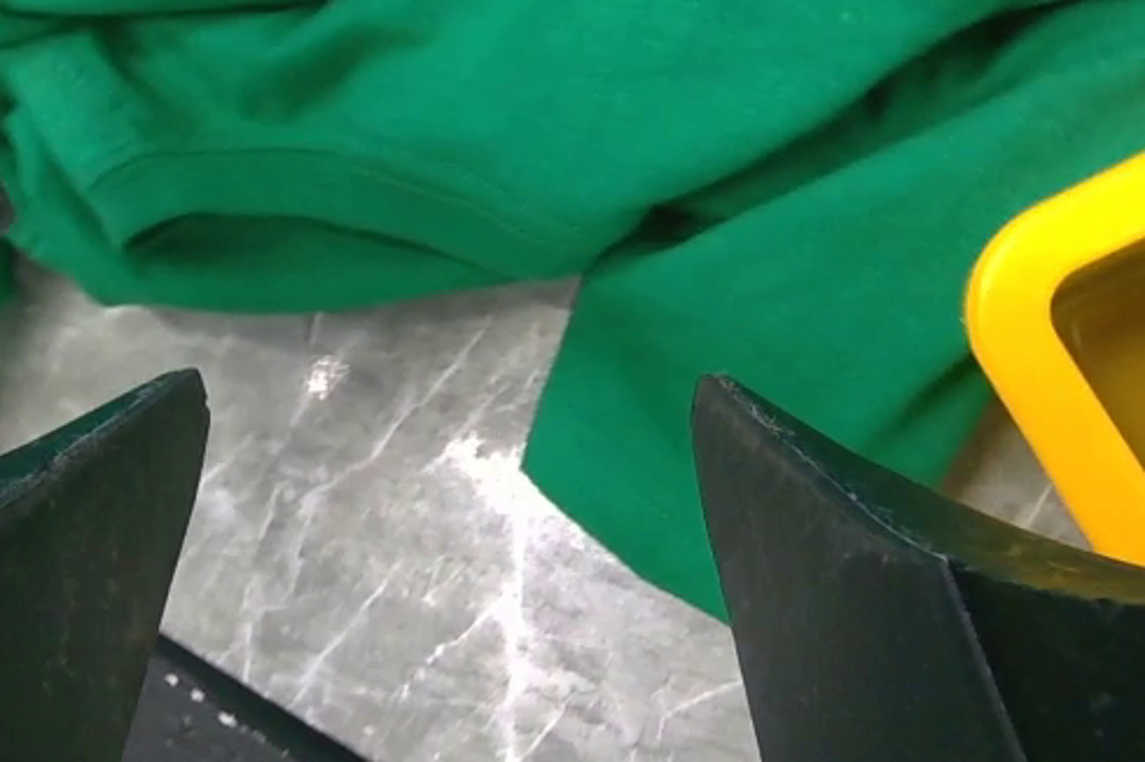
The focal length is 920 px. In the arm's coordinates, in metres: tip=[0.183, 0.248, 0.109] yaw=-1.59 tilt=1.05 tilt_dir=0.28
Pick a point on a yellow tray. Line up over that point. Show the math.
Yellow tray: pixel (1094, 241)
Going straight down, the gripper lands at: (608, 392)
Error right in the picture ≈ 0.095 m
Error up in the picture ≈ 0.025 m
Picture right, in the arm's axes = (cos(yaw), sin(yaw)) = (cos(-1.59), sin(-1.59)) = (-0.019, -1.000)
Picture up, in the arm's axes = (-sin(yaw), cos(yaw)) = (1.000, -0.019)
Move = error right × picture right + error up × picture up = 0.095 × (-0.019, -1.000) + 0.025 × (1.000, -0.019) = (0.023, -0.095) m
Target = tip + move = (0.183, 0.248) + (0.023, -0.095) = (0.206, 0.153) m
Distance to move = √(0.023² + (-0.095)²) = 0.098 m
Lined up already (within 0.02 m)? 0.098 ≥ 0.02, so no
